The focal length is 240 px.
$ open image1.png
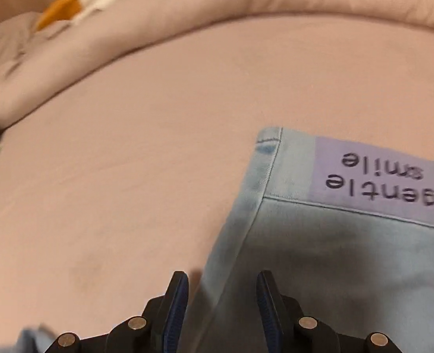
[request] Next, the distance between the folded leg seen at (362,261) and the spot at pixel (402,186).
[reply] I'd say 5.6 centimetres.
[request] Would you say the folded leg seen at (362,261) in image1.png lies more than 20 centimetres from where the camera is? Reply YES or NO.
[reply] NO
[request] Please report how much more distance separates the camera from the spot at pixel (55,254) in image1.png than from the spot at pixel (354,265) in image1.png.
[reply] Around 5.3 centimetres, I think.
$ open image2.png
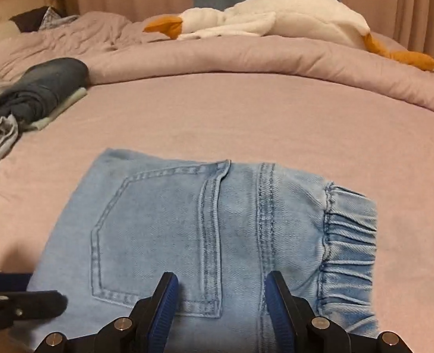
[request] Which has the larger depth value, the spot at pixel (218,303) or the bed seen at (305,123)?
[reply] My answer is the bed seen at (305,123).
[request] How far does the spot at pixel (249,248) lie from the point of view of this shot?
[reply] About 11.9 centimetres from the camera.
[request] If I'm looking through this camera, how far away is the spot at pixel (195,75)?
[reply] Roughly 52.6 centimetres.
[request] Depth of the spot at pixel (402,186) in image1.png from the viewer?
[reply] Approximately 11.8 centimetres.
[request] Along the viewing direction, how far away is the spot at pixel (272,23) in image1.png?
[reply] Approximately 24.1 centimetres.
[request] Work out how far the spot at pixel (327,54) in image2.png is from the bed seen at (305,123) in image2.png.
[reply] The distance is about 27.6 centimetres.
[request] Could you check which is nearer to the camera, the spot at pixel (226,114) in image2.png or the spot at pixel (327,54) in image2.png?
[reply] Should be the spot at pixel (226,114) in image2.png.
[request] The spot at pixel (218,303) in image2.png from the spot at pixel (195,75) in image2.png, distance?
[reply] The distance is about 51.5 centimetres.
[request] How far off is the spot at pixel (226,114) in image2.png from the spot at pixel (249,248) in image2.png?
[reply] About 26.4 centimetres apart.
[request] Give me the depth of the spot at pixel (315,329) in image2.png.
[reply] I'd estimate 6.2 centimetres.
